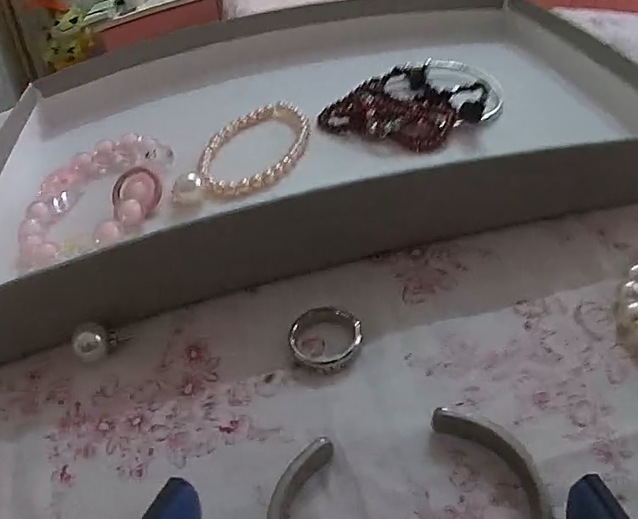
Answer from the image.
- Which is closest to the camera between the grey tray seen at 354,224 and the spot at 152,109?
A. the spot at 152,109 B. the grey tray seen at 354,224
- B.
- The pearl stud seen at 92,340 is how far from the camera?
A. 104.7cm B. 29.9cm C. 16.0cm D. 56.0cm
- C.
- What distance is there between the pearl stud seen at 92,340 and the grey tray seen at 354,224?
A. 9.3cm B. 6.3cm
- A.
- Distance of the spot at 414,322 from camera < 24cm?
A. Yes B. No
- A.
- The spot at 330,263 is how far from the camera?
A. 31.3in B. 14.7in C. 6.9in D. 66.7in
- C.
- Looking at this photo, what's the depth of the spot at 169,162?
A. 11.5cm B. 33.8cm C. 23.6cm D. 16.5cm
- C.
